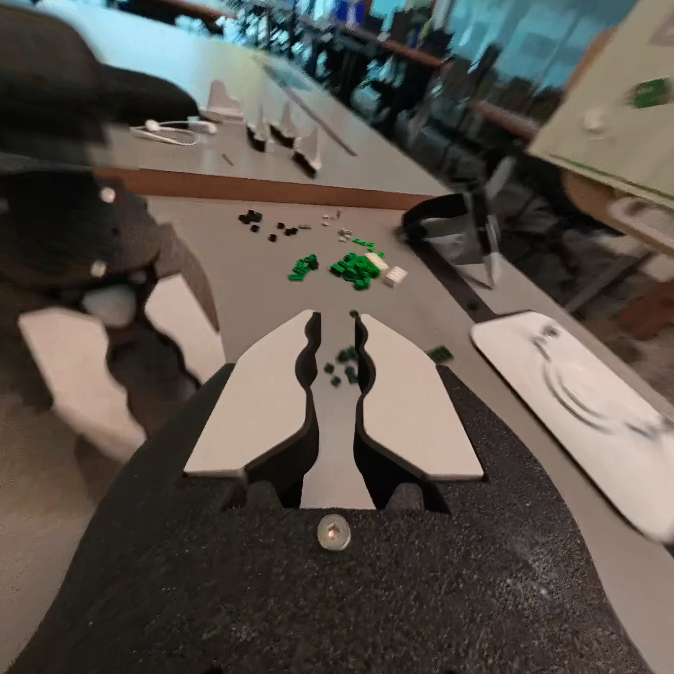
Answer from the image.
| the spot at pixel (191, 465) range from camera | 6 cm |
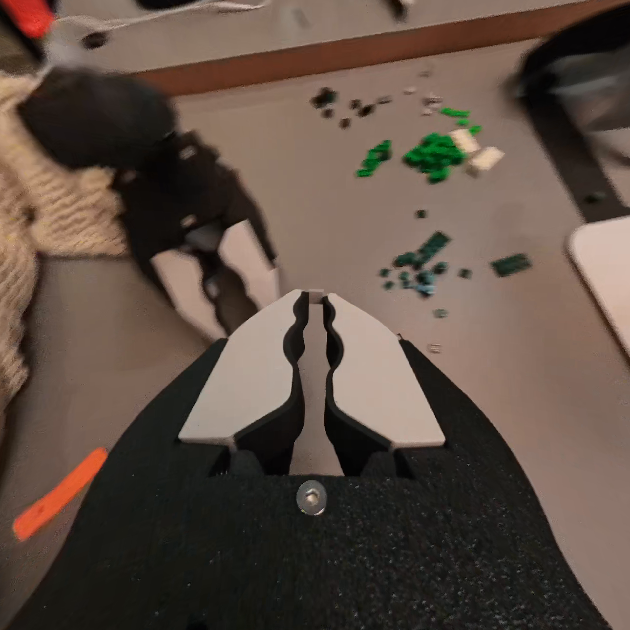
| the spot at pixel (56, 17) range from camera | 36 cm |
